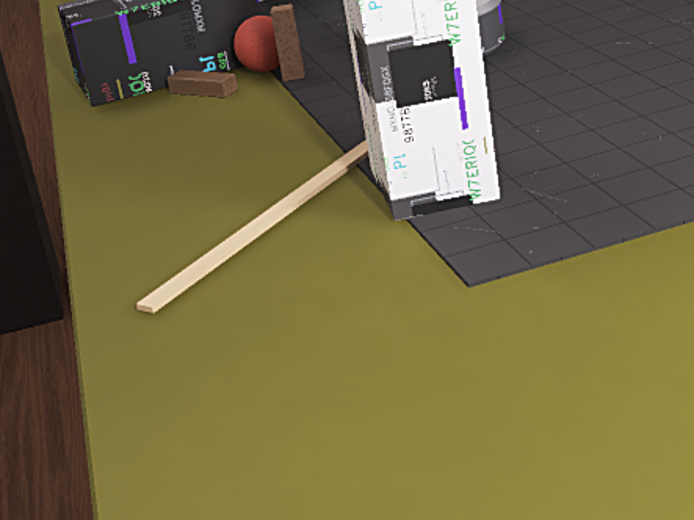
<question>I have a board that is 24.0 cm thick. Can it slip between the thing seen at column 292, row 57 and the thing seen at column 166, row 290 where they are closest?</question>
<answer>no</answer>
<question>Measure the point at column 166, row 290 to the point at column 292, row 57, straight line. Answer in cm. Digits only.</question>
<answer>29.9</answer>
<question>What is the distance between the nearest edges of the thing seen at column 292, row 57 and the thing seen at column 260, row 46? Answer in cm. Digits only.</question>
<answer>0.6</answer>
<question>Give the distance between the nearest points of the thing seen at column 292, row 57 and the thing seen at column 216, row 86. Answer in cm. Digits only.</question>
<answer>3.2</answer>
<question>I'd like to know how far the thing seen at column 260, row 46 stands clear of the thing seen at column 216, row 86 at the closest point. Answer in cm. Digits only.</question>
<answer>1.6</answer>
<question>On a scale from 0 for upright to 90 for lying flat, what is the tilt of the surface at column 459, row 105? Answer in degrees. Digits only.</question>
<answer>0</answer>
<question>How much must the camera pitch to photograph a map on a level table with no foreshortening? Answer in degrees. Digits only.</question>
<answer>63</answer>
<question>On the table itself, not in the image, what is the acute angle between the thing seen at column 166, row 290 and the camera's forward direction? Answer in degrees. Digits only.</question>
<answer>39</answer>
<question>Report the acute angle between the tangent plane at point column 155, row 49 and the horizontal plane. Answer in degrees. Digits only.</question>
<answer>90</answer>
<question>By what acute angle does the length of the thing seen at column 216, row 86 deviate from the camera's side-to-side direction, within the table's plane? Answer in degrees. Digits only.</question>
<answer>33</answer>
